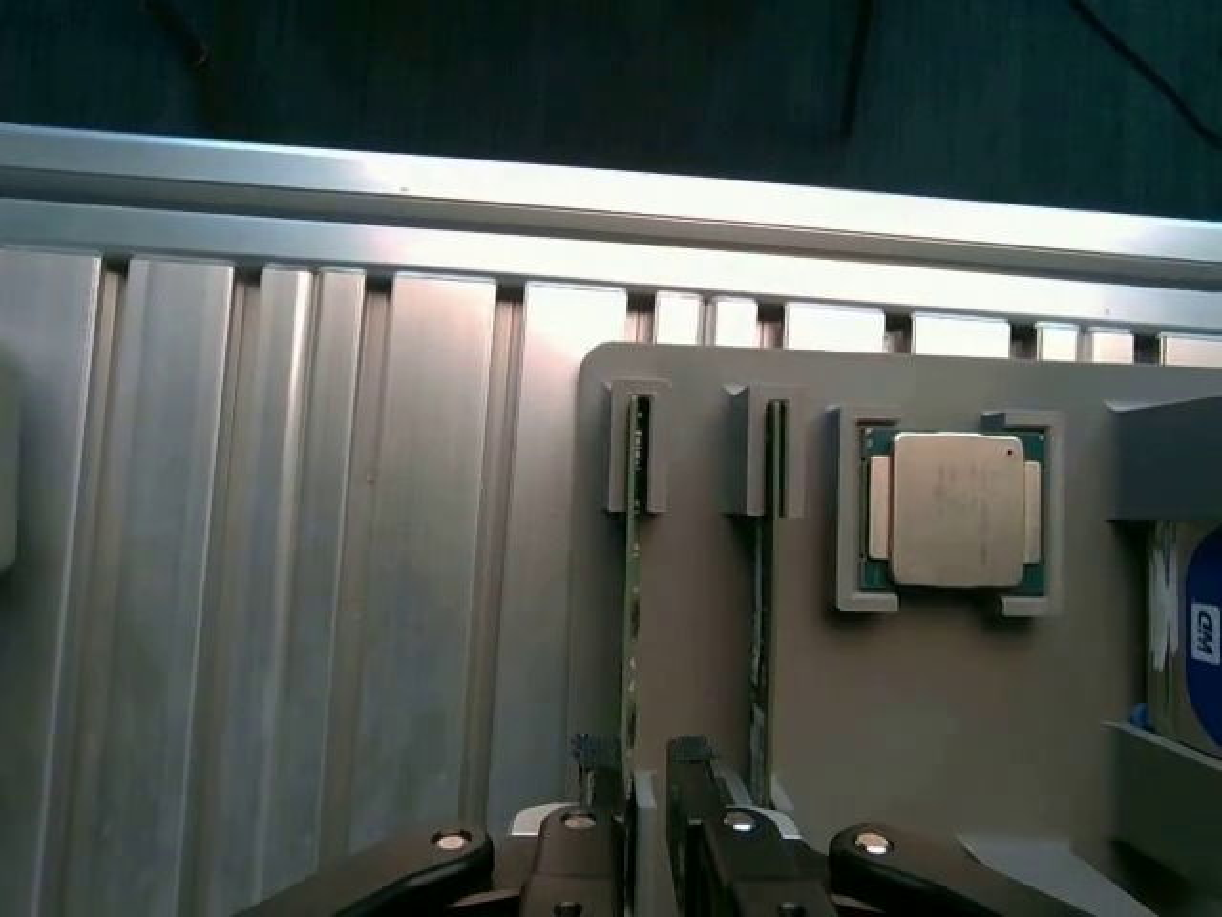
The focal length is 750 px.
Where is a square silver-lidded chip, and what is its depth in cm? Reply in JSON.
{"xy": [957, 482], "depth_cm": 20.8}
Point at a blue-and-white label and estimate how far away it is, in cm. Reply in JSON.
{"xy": [1203, 581], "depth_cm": 19.8}
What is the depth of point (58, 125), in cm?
106.0
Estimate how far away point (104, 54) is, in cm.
107.1
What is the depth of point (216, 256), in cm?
22.6
